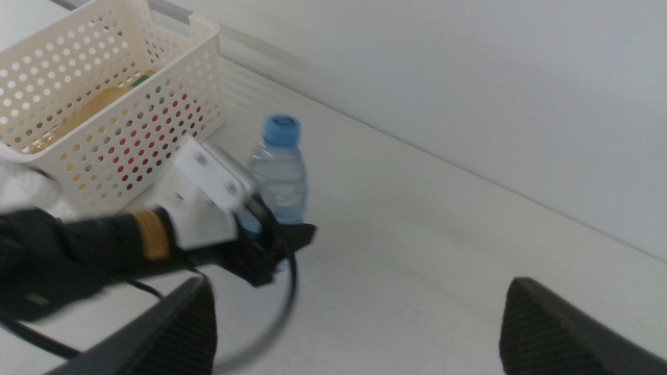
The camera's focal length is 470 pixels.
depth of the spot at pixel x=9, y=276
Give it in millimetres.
Roughly 284 mm.
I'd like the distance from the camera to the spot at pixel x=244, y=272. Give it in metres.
Roughly 0.404 m.
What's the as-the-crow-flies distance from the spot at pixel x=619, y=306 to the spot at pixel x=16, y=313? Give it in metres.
Roughly 0.551 m.
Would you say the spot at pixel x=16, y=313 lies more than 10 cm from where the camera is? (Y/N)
Y.
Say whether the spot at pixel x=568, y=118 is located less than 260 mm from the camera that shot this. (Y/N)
N.
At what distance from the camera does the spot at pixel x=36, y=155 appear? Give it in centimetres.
Roughly 43.4 cm.
